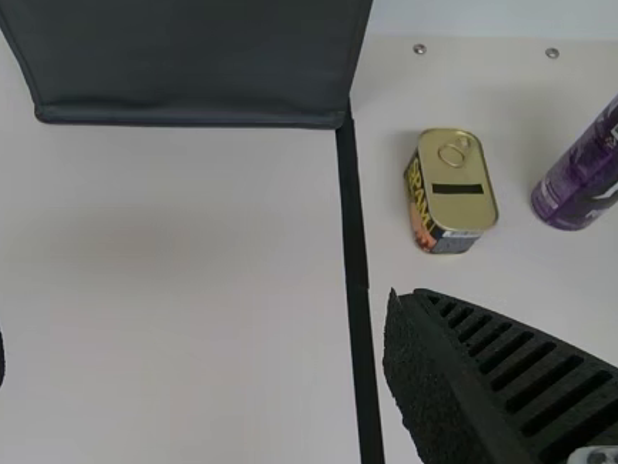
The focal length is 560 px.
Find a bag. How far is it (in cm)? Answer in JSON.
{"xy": [190, 36], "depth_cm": 45.5}
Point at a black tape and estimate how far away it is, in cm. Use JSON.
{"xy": [358, 287], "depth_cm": 47.6}
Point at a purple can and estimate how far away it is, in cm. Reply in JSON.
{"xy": [617, 150], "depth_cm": 40.2}
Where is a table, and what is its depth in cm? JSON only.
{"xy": [177, 429], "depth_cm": 42.5}
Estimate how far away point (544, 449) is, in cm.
7.1
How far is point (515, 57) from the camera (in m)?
0.592
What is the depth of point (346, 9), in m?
0.430
